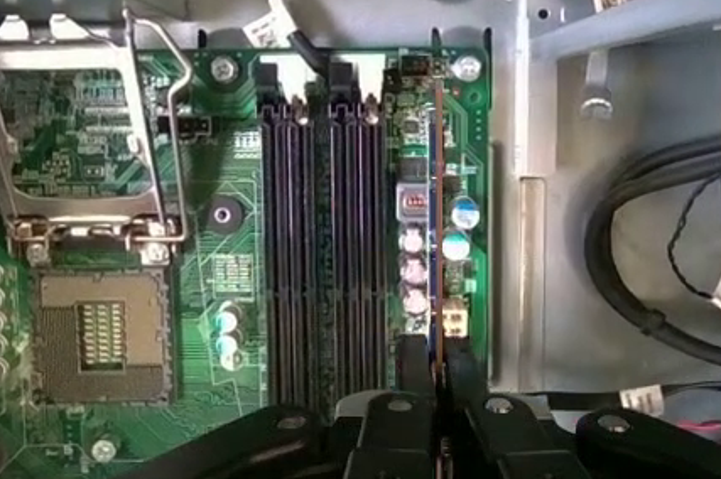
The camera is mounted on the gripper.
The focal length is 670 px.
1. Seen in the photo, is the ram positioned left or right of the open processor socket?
right
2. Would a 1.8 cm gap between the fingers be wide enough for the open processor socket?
Nope.
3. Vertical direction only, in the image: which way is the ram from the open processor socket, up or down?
up
